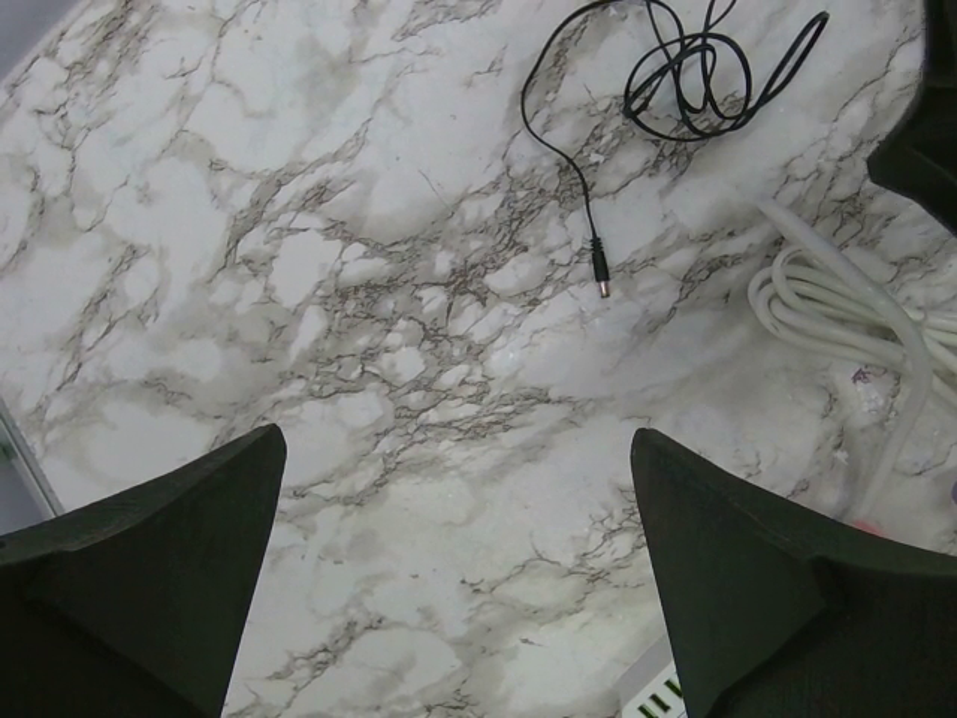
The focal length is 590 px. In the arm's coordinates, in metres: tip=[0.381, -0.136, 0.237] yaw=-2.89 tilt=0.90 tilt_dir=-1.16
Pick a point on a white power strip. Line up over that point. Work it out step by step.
White power strip: pixel (649, 688)
Spot straight below the gripper: (541, 398)
Offset right in the image ≈ 0.063 m
Offset up in the image ≈ -0.163 m
Image right, in the arm's axes = (cos(yaw), sin(yaw)) = (cos(-2.89), sin(-2.89)) = (-0.969, -0.249)
Image up, in the arm's axes = (-sin(yaw), cos(yaw)) = (0.249, -0.969)
Move = offset right × image right + offset up × image up = 0.063 × (-0.969, -0.249) + (-0.163) × (0.249, -0.969) = (-0.102, 0.142) m
New position = tip + move = (0.381, -0.136) + (-0.102, 0.142) = (0.279, 0.006) m
Distance to move = √((-0.102)² + 0.142²) = 0.175 m
Already lined up (within 0.02 m)? 0.175 ≥ 0.02, so no
